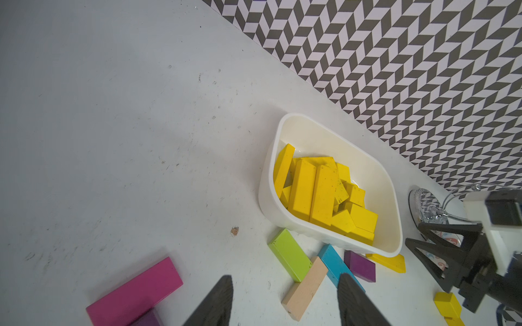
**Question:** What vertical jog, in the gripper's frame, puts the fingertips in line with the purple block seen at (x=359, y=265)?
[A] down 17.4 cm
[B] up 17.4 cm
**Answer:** A

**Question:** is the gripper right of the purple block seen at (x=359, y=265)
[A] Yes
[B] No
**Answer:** B

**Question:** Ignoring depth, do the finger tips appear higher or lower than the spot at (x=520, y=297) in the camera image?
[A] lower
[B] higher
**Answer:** B

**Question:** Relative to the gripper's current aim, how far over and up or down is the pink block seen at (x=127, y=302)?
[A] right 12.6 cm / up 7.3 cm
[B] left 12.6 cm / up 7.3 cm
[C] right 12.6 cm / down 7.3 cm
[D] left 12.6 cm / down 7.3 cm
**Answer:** D

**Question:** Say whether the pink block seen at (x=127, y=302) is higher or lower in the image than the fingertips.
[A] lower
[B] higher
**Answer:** A

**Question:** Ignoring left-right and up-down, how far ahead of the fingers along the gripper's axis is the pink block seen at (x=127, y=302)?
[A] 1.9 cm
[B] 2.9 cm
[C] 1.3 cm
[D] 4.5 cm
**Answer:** B

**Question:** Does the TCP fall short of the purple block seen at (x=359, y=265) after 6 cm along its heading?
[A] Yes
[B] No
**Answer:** A

